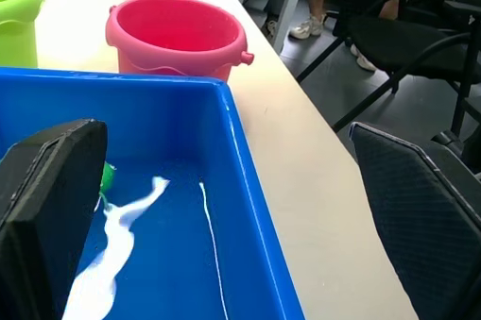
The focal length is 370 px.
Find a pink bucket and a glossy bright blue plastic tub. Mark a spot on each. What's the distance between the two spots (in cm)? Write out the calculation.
Pink bucket: pixel (190, 28), depth ≈ 32.4 cm
Glossy bright blue plastic tub: pixel (175, 126), depth ≈ 25.7 cm
Difference across the image ≈ 8.4 cm
Depth difference = 32.4 − 25.7 = 6.7 cm
Straight-line distance = √(difference across the image² + depth difference²) = √(8.4² + 6.7²) = 10.7 cm
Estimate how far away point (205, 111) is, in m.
0.254
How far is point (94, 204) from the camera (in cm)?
9.2
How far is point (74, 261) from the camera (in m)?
0.076
